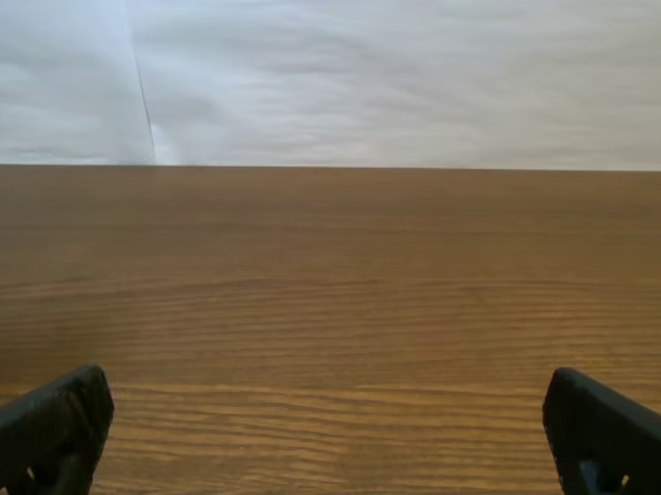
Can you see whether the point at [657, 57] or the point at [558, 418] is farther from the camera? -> the point at [657, 57]
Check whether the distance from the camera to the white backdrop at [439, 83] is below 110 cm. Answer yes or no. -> yes
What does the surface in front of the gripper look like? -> It is a flat brown surface with a wood-grain pattern.
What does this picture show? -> It shows a bare brown wood-grain surface with a white, slightly wrinkled sheet-like material behind it and two dark gripper fingers at the lower corners.
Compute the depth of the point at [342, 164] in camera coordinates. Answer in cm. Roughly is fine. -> 64 cm
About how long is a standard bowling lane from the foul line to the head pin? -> It is 60 feet, or about 18.3 metres.
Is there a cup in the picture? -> No, there is no cup in view.
